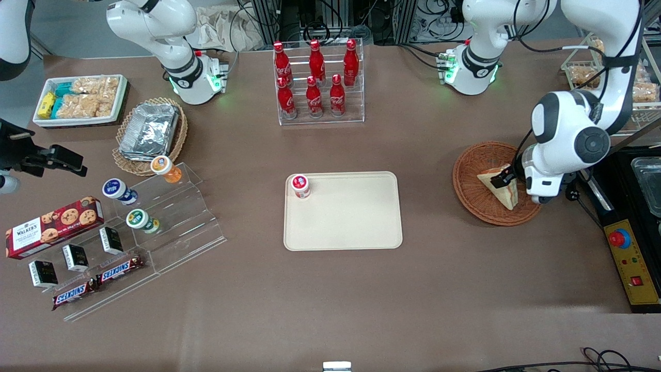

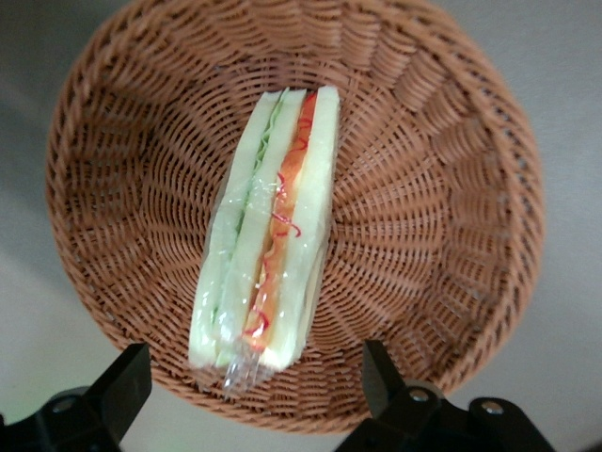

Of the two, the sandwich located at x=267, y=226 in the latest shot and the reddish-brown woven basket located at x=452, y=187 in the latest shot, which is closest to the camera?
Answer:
The sandwich
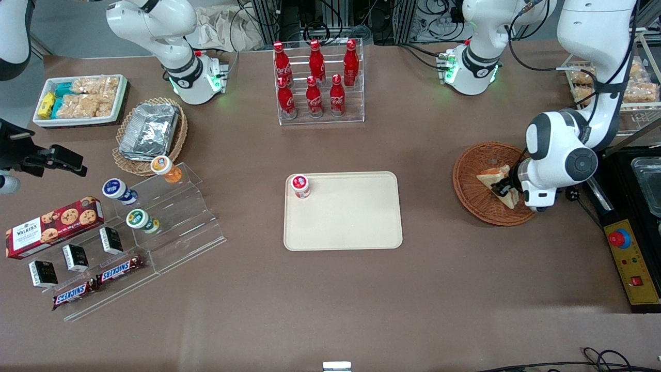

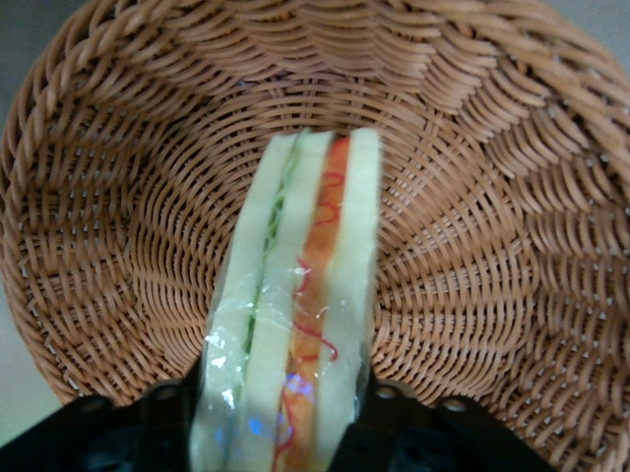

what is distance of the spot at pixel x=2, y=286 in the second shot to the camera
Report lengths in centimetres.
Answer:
33.6cm
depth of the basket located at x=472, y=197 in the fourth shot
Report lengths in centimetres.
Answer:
16.4cm
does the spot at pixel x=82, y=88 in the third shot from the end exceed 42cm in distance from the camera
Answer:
No
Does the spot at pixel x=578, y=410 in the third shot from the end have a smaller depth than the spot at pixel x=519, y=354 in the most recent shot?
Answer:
No
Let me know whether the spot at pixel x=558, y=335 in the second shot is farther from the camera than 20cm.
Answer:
Yes
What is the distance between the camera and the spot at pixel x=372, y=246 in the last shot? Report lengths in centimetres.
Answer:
12.8cm
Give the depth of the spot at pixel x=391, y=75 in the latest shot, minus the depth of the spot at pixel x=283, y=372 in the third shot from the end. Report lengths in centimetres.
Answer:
-13.9cm
